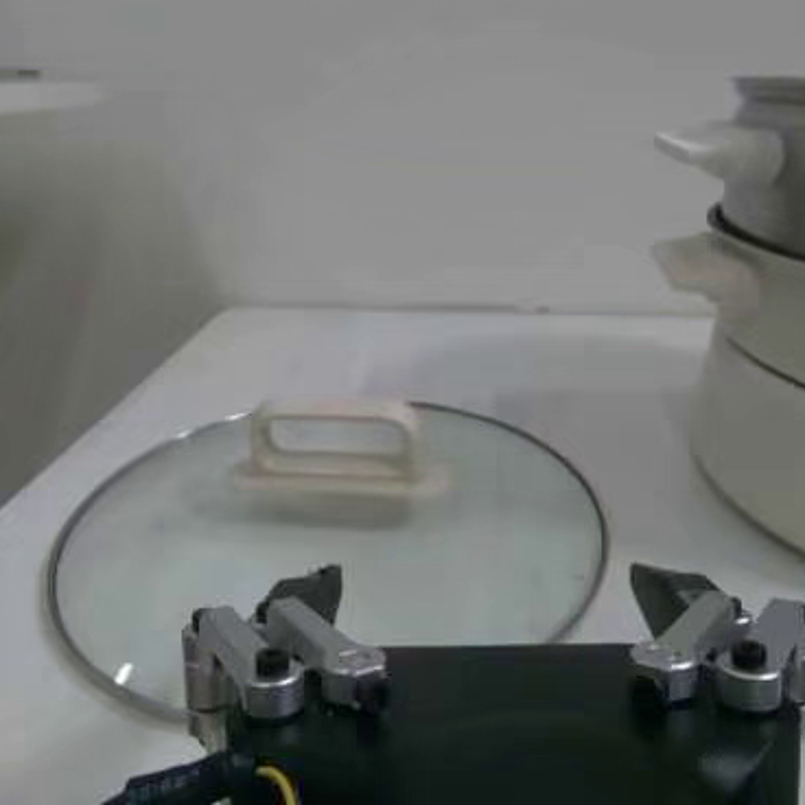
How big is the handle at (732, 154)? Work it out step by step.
Actual size ≈ 6.2 cm
Endpoints: (656, 139), (781, 164)
Size in pixels = √((781 − 656)² + (164 − 139)²) = 127 px
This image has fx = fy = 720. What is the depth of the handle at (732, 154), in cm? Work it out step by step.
Depth = focal length × actual size ÷ size in pixels = 720 × 6.2 ÷ 127 = 35.1 cm
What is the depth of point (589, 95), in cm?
63.3
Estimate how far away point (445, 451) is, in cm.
45.7
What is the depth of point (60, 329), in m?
0.754
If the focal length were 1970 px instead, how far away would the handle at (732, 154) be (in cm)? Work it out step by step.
Depth = focal length × actual size ÷ size in pixels = 1970 × 6.2 ÷ 127 = 96.2 cm
